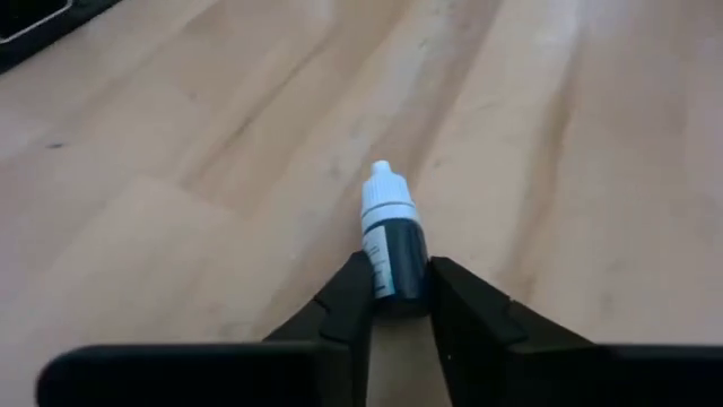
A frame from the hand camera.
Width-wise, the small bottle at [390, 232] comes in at 2 centimetres.
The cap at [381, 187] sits 12 centimetres from the camera.
